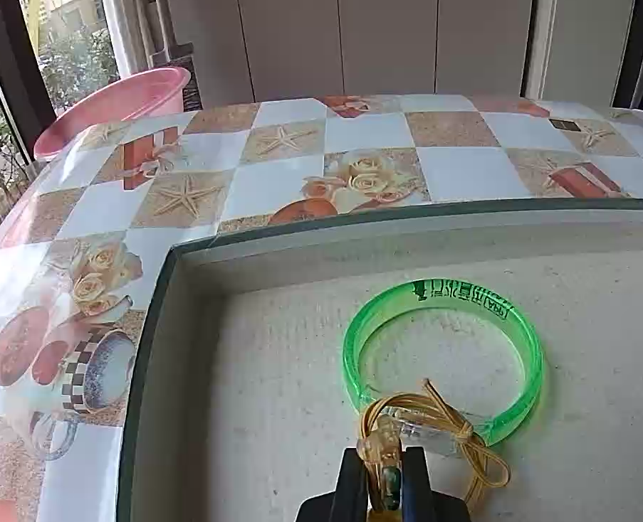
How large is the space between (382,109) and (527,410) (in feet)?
0.961

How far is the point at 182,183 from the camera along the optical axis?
0.303 meters

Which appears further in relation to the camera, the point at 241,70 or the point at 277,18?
the point at 241,70

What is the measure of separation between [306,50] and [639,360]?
134.3cm

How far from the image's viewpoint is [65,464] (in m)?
0.153

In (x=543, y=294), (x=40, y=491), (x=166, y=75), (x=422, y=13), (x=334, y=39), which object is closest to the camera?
(x=40, y=491)

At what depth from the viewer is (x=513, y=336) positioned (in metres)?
0.168

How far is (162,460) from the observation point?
0.442ft

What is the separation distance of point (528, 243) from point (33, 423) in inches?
10.15

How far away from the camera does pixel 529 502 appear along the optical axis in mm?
119

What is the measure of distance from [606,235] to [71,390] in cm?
28.2

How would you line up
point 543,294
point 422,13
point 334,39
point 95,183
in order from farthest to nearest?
point 334,39, point 422,13, point 95,183, point 543,294

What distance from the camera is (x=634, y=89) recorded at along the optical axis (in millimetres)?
1087

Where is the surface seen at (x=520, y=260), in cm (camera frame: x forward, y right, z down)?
(20.4, 9.9, -0.3)

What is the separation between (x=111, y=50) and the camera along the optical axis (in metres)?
1.254

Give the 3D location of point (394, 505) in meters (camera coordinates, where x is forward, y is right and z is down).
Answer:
(0.103, 0.018, 0.065)

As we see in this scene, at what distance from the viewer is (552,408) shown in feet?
0.471

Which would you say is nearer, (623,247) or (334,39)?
(623,247)

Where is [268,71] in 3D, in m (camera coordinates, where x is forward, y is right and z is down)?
(1.324, -0.186, -0.617)

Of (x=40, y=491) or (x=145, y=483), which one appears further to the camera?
(x=40, y=491)

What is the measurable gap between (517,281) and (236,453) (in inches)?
5.80

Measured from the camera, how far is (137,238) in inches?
10.25
